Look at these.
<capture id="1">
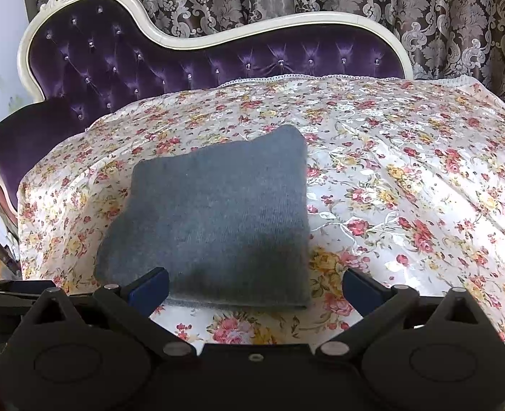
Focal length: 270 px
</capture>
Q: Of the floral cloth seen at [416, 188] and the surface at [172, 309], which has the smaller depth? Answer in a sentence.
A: It looks like the surface at [172, 309] is nearer.
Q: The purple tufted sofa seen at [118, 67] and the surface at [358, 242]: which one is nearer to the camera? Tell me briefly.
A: Looks like the surface at [358, 242].
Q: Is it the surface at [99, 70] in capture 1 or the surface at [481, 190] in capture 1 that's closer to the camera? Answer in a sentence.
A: The surface at [481, 190] in capture 1 is nearer.
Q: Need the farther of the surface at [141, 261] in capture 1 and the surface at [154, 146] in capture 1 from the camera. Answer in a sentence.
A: The surface at [154, 146] in capture 1 is deeper.
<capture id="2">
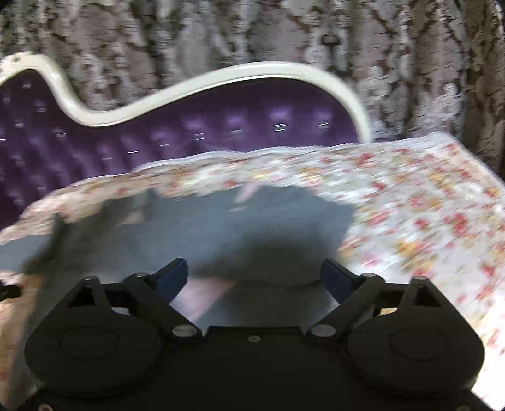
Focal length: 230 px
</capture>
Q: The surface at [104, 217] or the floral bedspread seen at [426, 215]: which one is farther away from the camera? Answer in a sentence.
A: The more distant is the surface at [104, 217].
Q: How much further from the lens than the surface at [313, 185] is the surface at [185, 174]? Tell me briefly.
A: Around 7.7 centimeters deeper.
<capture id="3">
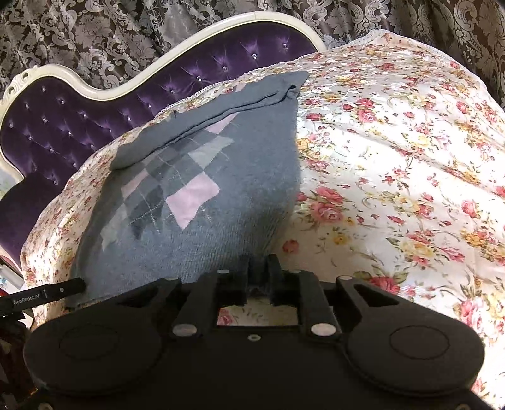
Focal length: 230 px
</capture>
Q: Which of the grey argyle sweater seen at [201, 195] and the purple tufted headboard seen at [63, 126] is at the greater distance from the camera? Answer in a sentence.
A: I think the purple tufted headboard.
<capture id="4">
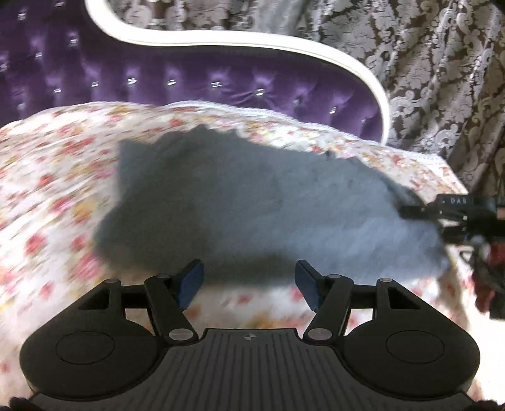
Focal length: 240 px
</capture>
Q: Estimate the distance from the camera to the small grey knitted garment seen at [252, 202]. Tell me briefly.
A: Looks like 23.2 centimeters.
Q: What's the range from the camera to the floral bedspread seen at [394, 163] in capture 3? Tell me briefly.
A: 22.9 centimeters.
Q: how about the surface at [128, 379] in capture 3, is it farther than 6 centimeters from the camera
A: No.
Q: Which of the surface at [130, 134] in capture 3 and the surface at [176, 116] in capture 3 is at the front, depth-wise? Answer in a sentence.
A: It's the surface at [176, 116] in capture 3.
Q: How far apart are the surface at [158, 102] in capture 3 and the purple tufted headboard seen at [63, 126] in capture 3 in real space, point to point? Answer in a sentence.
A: It's about 39.5 centimeters.
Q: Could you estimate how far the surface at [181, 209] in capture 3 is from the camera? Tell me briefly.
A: Depth: 23.0 centimeters.
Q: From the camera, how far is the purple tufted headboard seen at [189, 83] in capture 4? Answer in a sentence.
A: I'd estimate 41.9 centimeters.
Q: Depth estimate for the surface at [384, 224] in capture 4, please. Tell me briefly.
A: Estimated at 25.2 centimeters.
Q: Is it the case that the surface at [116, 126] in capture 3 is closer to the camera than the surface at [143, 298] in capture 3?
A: No.
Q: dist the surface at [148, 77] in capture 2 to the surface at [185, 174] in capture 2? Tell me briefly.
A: Looks like 28.6 centimeters.
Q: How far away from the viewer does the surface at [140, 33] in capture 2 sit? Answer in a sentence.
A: I'd estimate 38.7 centimeters.
